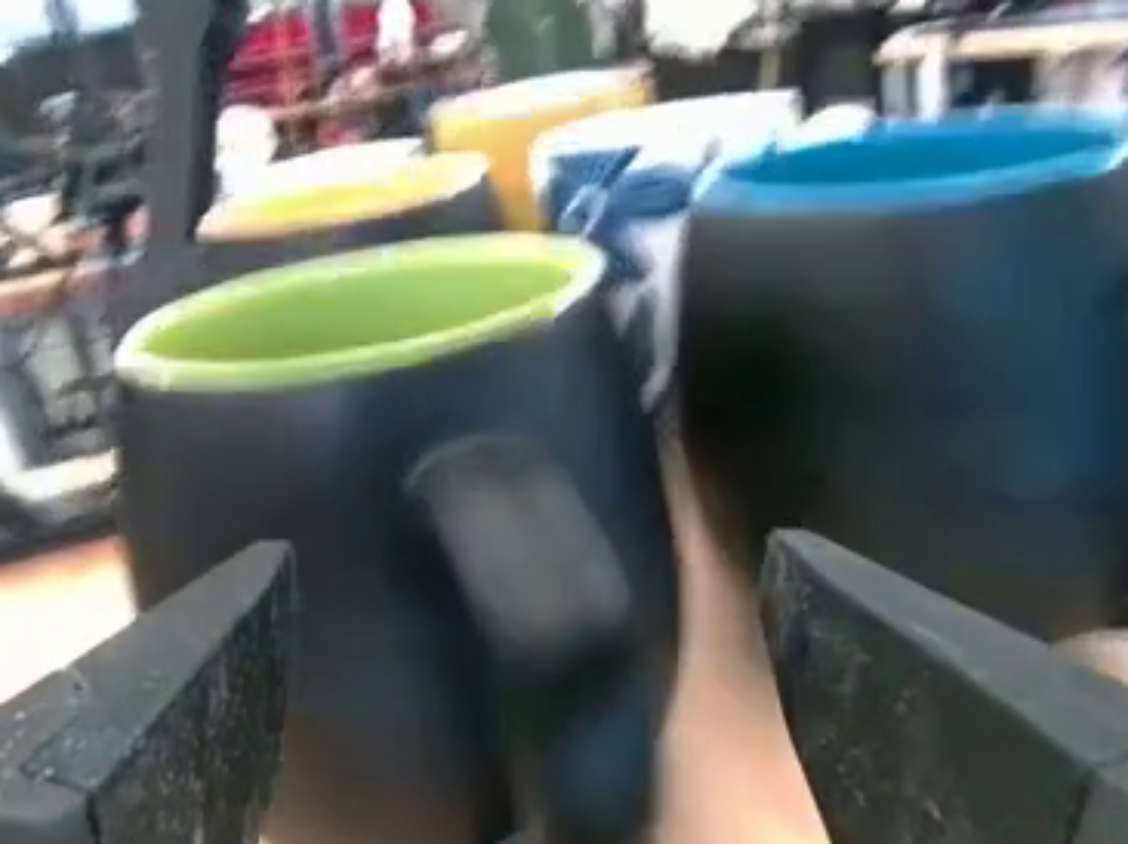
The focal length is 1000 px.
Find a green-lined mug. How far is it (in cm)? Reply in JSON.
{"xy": [386, 417], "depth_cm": 13.3}
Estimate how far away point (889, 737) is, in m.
0.082
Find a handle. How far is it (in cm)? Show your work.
Pixel: (531, 552)
Endpoints: (493, 686), (649, 648)
Size in the image = √((649 − 493)² + (686 − 648)²) = 161 px
Actual size ≈ 1.9 cm
Depth = focal length × actual size / size in the image = 1000 × 1.9 / 161 = 11.8 cm
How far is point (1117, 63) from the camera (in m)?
3.054
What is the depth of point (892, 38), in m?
3.555
